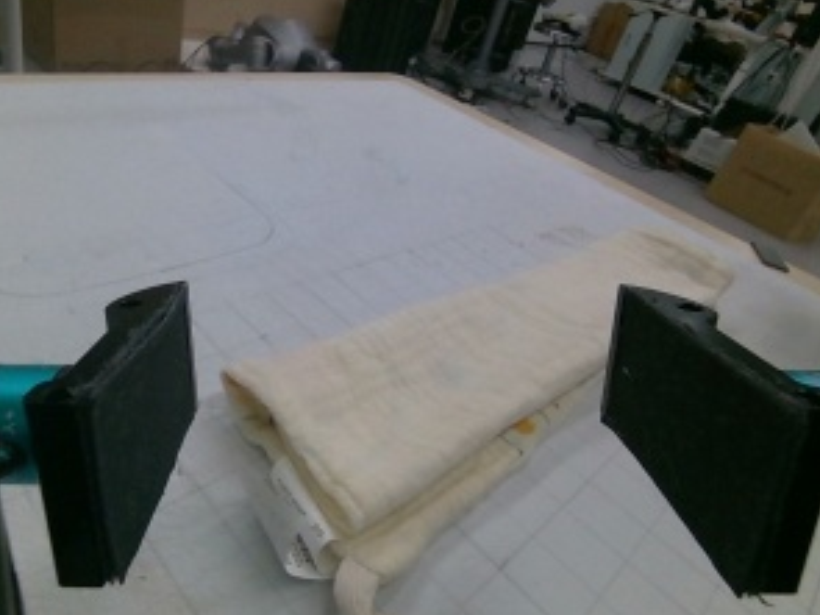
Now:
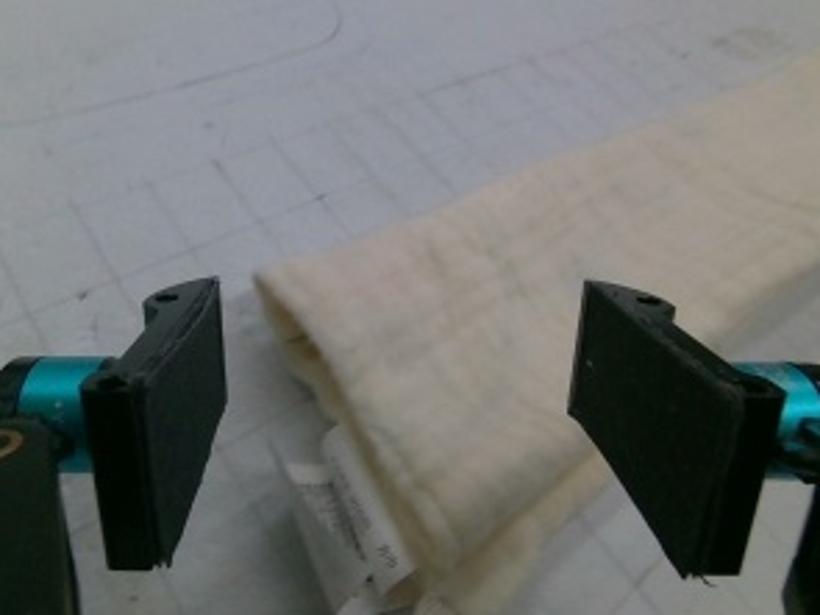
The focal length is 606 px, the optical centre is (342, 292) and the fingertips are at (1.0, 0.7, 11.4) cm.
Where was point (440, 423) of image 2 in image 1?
[349, 453]
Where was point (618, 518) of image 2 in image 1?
[485, 529]
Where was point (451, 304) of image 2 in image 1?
[354, 388]
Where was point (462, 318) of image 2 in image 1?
[362, 396]
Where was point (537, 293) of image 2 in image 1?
[414, 383]
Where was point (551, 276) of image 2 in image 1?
[423, 373]
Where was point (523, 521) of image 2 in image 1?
[413, 520]
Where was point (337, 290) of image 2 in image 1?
[276, 372]
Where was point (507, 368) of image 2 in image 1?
[394, 426]
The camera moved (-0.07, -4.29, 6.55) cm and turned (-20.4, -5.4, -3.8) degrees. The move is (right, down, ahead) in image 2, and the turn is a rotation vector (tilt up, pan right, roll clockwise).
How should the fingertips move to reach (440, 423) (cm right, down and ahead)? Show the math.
In image 1: (349, 453)
Lens distortion: small
Corrected for the turn = (349, 453) rotated by (20.4, 5.4, 3.8) degrees = (403, 236)
Shift in y = 236 - 423 = -187 px
Pixels from centre = 236 - 292 = -56 px
Depth = (focal length · move down - pixels from centre · move ahead) / shift = (606 · (-4.29) - (-56) · 6.55) / (-187) = (-2599.74 - (-366.8)) / (-187) = -2232.94 / (-187) = 11.9 cm
Right of the camera = (x - centre x) · depth / focal length = (440 - 342) · 11.9 / 606 = 1.9 cm
Down from the camera = (y - centre y) · depth / focal length = (423 - 292) · 11.9 / 606 = 2.6 cm
From the fingertips = (right, down, depth) - fingertips = (1.9, 2.6, 11.9) - (1.0, 0.7, 11.4) = (0.9, 1.9, 0.5) cm
Between the fingers? no
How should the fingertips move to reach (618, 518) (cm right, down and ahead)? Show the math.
In image 1: (485, 529)
Lens distortion: small
Corrected for the turn = (485, 529) rotated by (20.4, 5.4, 3.8) degrees = (526, 315)
Shift in y = 315 - 518 = -203 px
Pixels from centre = 315 - 292 = 23 px
Depth = (focal length · move down - pixels from centre · move ahead) / shift = (606 · (-4.29) - 23 · 6.55) / (-203) = (-2599.74 - 150.65) / (-203) = -2750.39 / (-203) = 13.5 cm
Right of the camera = (x - centre x) · depth / focal length = (618 - 342) · 13.5 / 606 = 6.1 cm
Down from the camera = (y - centre y) · depth / focal length = (518 - 292) · 13.5 / 606 = 5.0 cm
From the fingertips = (right, down, depth) - fingertips = (6.1, 5.0, 13.5) - (1.0, 0.7, 11.4) = (5.1, 4.3, 2.1) cm
Between the fingers? no
